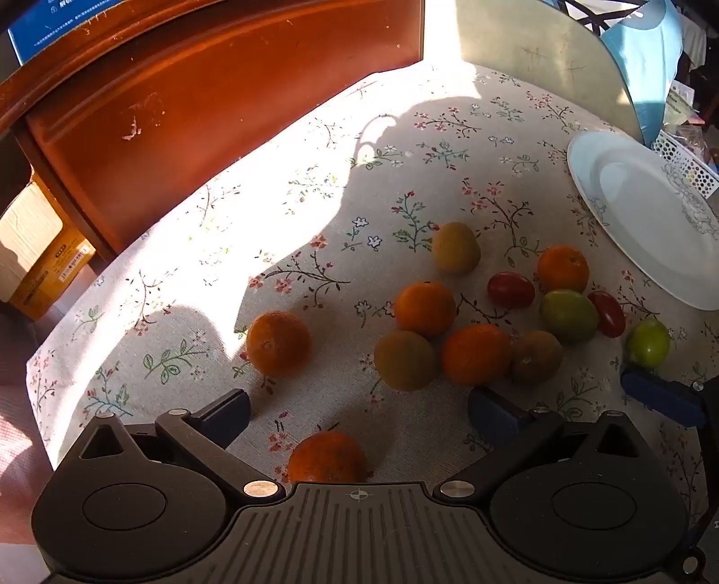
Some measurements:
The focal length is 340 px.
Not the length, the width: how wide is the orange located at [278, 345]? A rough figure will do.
Around 3 cm, I'd say.
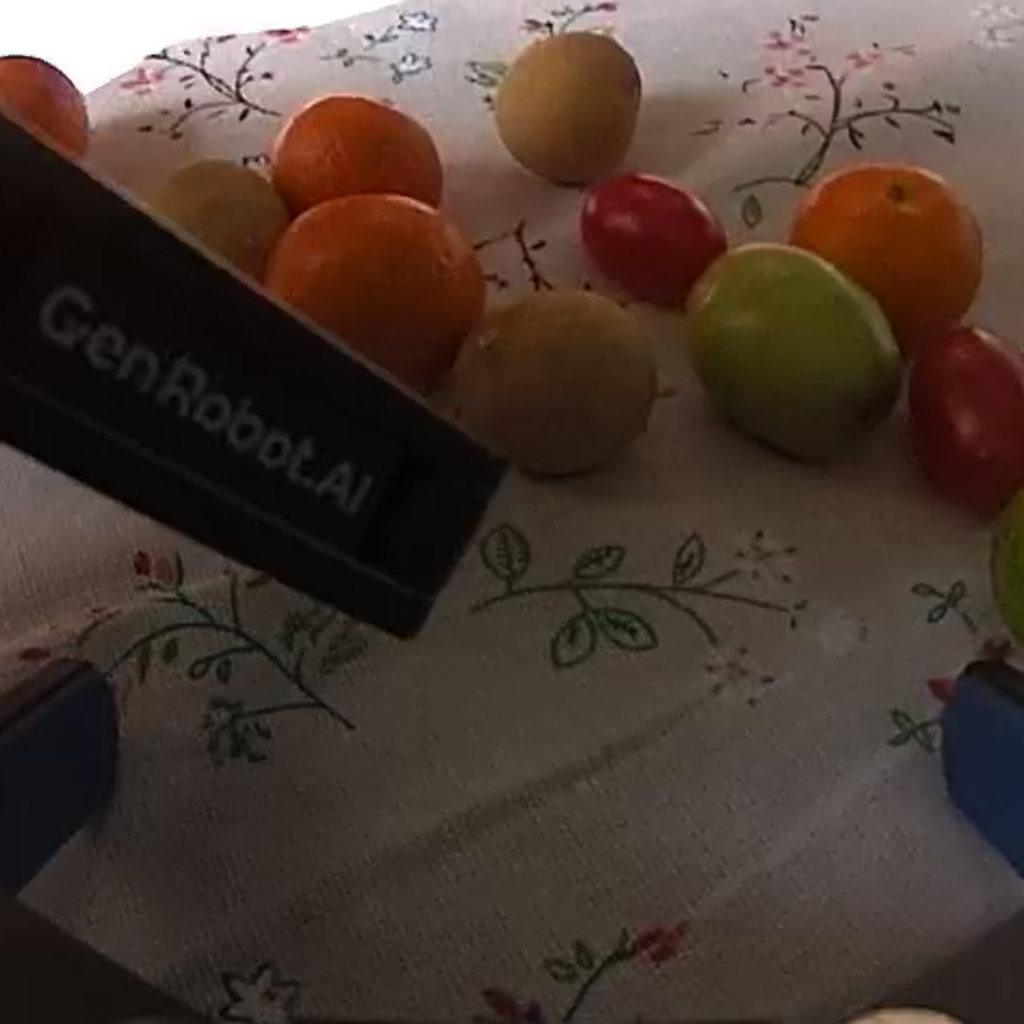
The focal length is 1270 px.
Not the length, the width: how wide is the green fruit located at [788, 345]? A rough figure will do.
Around 3 cm, I'd say.
